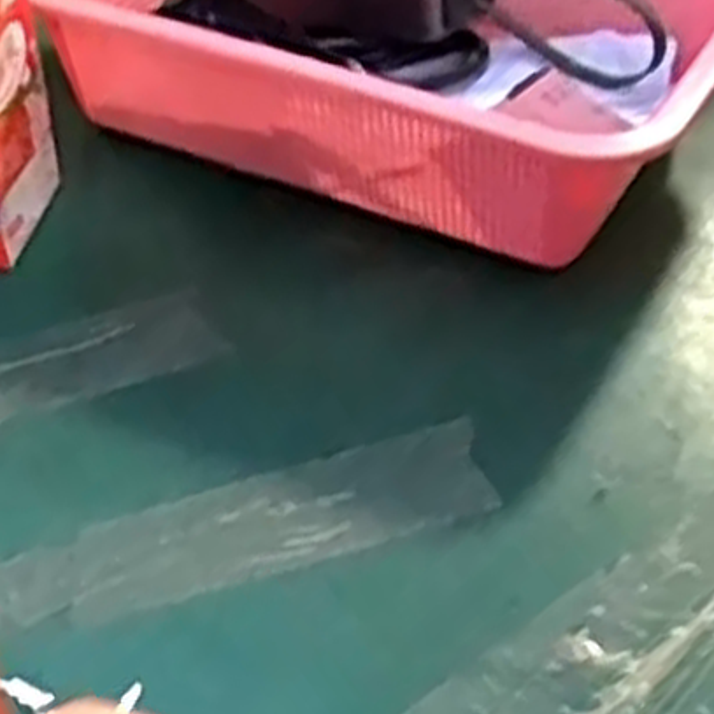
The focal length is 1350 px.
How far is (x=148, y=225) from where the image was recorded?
0.574 meters

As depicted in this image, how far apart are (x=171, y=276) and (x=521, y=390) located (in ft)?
0.502

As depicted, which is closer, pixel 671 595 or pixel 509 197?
pixel 671 595

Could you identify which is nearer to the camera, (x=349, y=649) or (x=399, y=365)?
(x=349, y=649)

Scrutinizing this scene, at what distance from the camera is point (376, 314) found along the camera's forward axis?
1.749 ft

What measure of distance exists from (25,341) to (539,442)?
19.9 cm

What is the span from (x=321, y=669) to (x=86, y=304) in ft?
0.651

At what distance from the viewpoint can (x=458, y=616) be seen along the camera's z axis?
424mm

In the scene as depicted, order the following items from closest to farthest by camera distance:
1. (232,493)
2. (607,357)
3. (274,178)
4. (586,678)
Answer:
(586,678), (232,493), (607,357), (274,178)

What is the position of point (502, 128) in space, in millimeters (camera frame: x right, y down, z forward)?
(51, -81, 490)

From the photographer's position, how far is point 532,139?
485 mm

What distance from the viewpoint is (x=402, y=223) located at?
1.861ft

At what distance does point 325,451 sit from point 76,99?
0.232 m

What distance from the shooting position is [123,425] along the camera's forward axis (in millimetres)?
465

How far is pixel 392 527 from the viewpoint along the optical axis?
1.474 ft

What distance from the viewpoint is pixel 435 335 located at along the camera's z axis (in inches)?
20.48

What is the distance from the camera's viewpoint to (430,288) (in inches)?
21.37

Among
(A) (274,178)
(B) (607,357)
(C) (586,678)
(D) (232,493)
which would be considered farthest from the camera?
(A) (274,178)

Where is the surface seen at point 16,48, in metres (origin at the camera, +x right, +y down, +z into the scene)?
(-0.133, -0.121, 0.528)

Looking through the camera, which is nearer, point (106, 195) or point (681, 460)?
point (681, 460)

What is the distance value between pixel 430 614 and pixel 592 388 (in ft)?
0.377

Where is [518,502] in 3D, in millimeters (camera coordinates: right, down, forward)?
(55, 50, 462)

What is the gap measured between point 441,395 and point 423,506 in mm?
52
